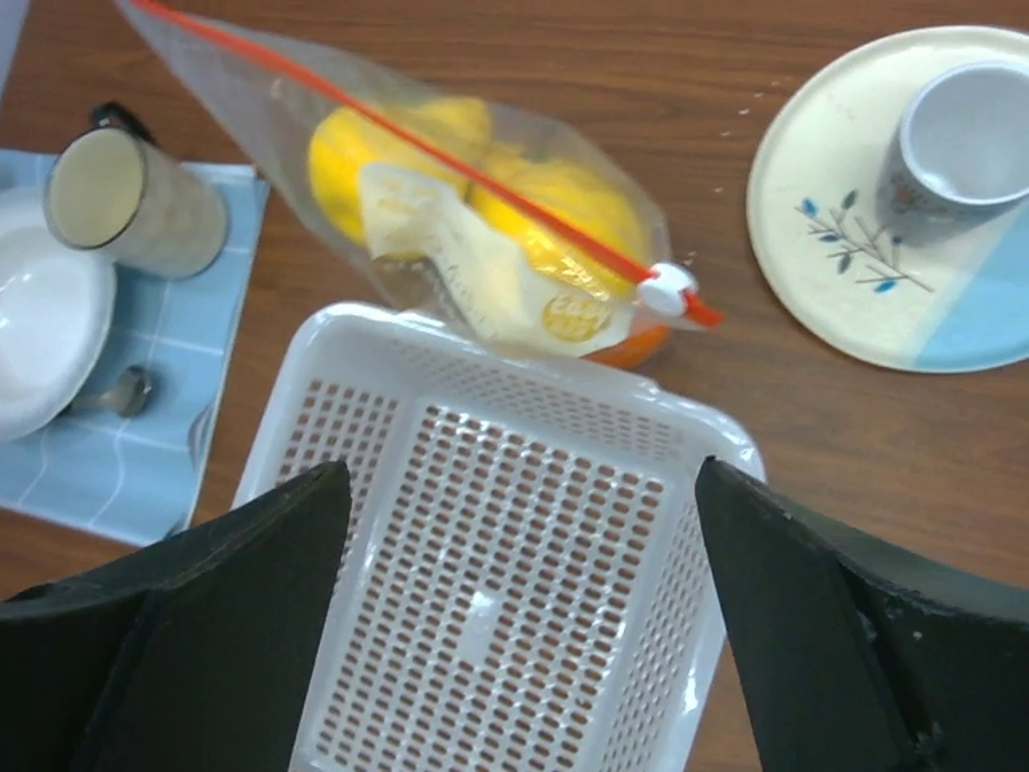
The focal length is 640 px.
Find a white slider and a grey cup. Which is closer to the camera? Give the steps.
White slider: at (668, 291), depth: about 19.2 cm
Grey cup: at (965, 137), depth: about 29.8 cm
Compare the depths: 19.2 < 29.8
Closer to the camera: white slider
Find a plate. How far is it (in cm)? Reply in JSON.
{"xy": [836, 242], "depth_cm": 38.3}
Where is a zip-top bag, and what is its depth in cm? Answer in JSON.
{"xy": [467, 209], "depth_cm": 23.7}
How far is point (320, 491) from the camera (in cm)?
12.8
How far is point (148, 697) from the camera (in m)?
0.070
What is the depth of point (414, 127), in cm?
25.0
